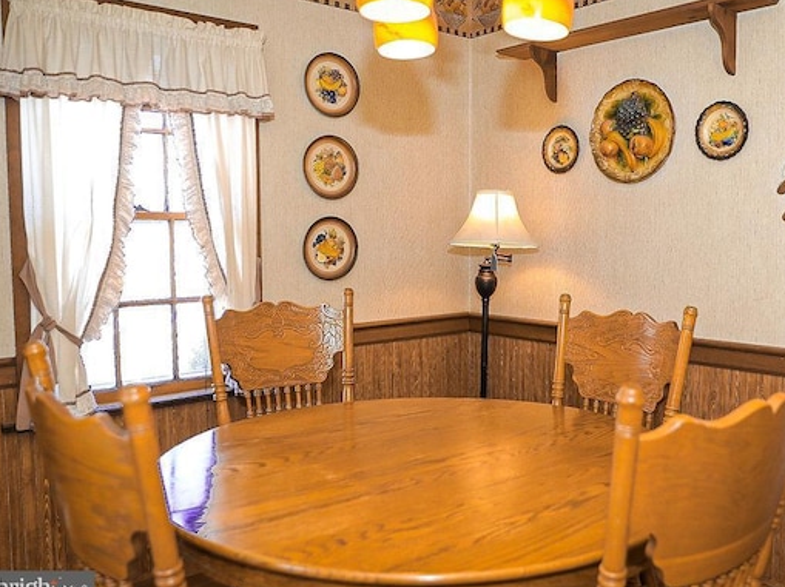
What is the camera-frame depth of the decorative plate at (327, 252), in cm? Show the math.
Opposite edges: (330, 216), (330, 281)
Real size parallel to the image plane: about 29.7 cm
Size in the image = 281 - 216 = 65 px
Focal length: about 730 px
Distance = focal length * real size / size in the image = 730 * 29.7 / 65 = 333.6 cm
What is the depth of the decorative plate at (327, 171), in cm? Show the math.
Opposite edges: (330, 135), (330, 200)
Real size parallel to the image plane: about 29.6 cm
Size in the image = 200 - 135 = 65 px
Distance = focal length * real size / size in the image = 730 * 29.6 / 65 = 332.4 cm
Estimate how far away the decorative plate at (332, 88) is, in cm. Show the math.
Opposite edges: (332, 52), (332, 117)
Real size parallel to the image plane: about 29.8 cm
Size in the image = 117 - 52 = 65 px
Distance = focal length * real size / size in the image = 730 * 29.8 / 65 = 334.7 cm
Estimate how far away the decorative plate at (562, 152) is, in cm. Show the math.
Opposite edges: (560, 124), (560, 174)
Real size parallel to the image plane: about 23.5 cm
Size in the image = 174 - 124 = 50 px
Distance = focal length * real size / size in the image = 730 * 23.5 / 50 = 343.1 cm
